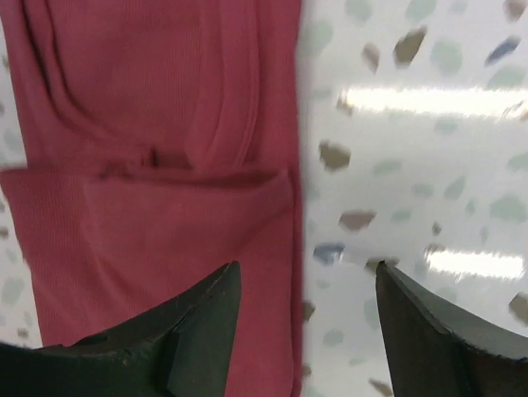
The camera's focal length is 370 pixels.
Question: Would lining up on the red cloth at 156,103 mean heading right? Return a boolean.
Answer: false

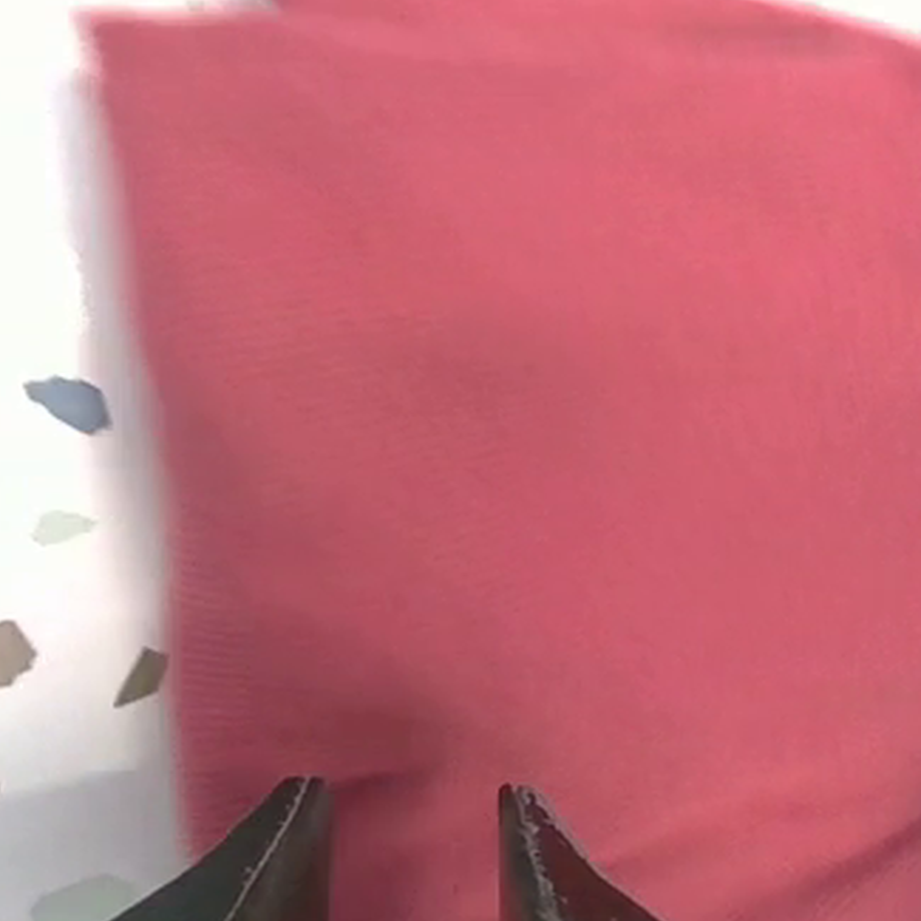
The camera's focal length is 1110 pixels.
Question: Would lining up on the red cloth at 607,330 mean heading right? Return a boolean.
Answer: true

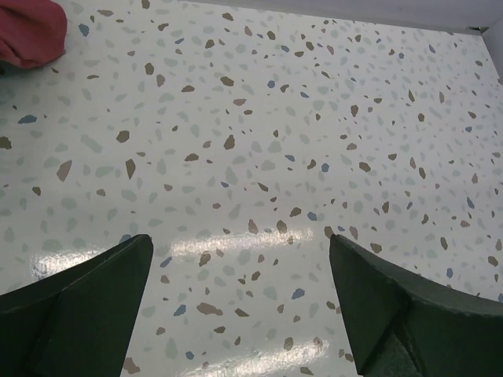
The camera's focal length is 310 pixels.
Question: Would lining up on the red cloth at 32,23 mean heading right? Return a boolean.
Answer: false

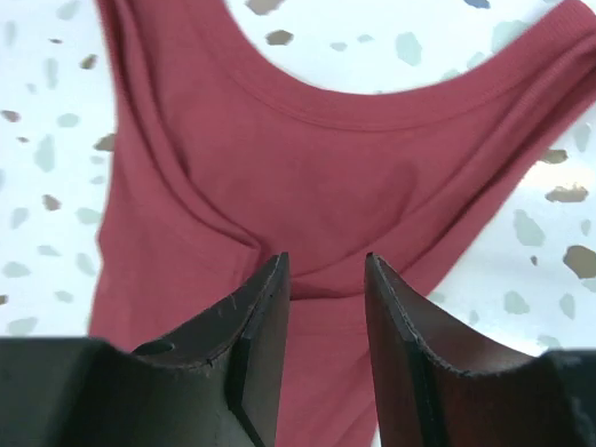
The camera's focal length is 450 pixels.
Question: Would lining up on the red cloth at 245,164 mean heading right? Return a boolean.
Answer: false

